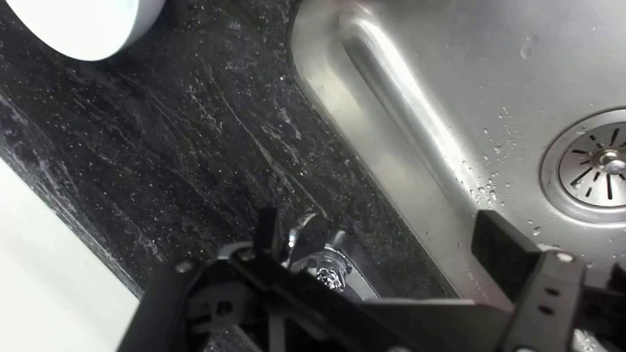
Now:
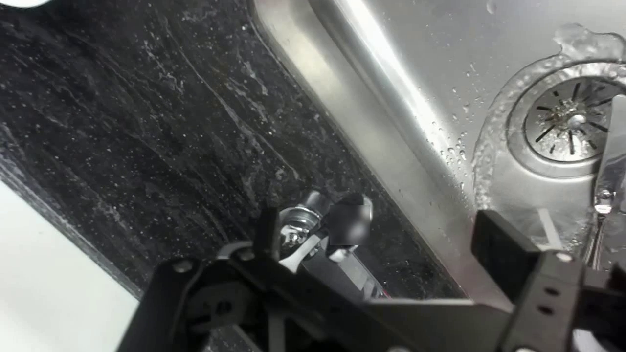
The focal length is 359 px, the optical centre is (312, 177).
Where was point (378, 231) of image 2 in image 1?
[404, 273]
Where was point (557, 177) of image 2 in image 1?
[593, 221]
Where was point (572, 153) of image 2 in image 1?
[610, 198]
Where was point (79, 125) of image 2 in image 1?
[126, 162]
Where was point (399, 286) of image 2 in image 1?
hidden
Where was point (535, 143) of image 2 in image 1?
[569, 185]
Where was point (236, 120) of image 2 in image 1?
[269, 160]
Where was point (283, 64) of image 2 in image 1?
[317, 112]
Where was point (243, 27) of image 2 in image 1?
[281, 78]
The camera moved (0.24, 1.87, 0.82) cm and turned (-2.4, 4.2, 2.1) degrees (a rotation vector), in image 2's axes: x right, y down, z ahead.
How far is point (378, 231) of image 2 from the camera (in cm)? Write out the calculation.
Match in image 1: (404, 273)
Lens distortion: small
With the camera's turn undone = (404, 273) rotated by (2.4, -4.2, -2.1) degrees = (379, 253)
Shift in y = 253 - 231 = 22 px
Pixels from centre = 253 - 177 = 76 px
Depth = (focal length * move down - pixels from centre * move ahead) / shift = (359 * 1.87 - 76 * 0.82) / 22 = (671.33 - 62.32) / 22 = 609.01 / 22 = 27.7 cm
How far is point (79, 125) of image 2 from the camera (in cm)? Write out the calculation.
Match in image 1: (126, 162)
Lens distortion: small
With the camera's turn undone = (126, 162) rotated by (2.4, -4.2, -2.1) degrees = (90, 154)
Shift in y = 154 - 125 = 29 px
Pixels from centre = 154 - 177 = -23 px
Depth = (focal length * move down - pixels from centre * move ahead) / shift = (359 * 1.87 - (-23) * 0.82) / 29 = (671.33 - (-18.86)) / 29 = 690.19 / 29 = 23.8 cm
